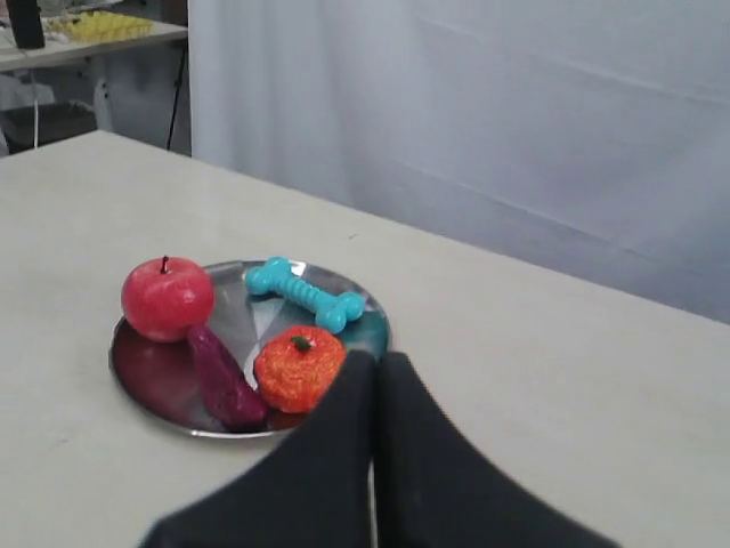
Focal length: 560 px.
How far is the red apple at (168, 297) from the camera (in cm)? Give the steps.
True size ~ 8.0 cm
Opposite edges: (168, 257), (168, 341)
Apparent size = 341 - 257 = 84 px
Depth = focal length * true size / apparent size = 560 * 8.0 / 84 = 53.3 cm
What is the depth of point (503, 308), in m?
0.633
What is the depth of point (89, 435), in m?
0.450
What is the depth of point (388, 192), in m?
1.247
